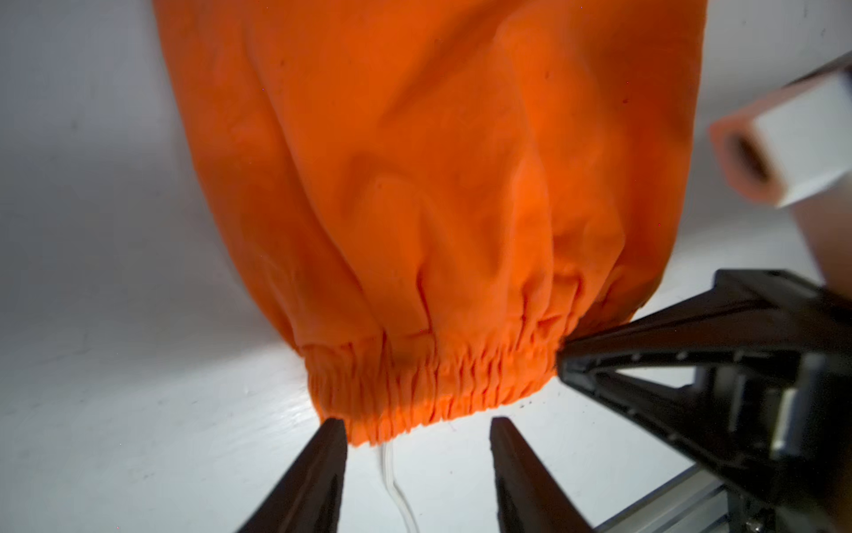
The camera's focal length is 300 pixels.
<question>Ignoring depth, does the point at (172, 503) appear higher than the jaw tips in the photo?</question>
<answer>no</answer>
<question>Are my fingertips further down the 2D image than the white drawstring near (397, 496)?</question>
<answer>no</answer>
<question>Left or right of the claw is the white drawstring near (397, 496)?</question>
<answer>left</answer>
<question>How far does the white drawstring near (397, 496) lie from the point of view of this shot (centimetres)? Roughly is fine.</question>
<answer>17</answer>
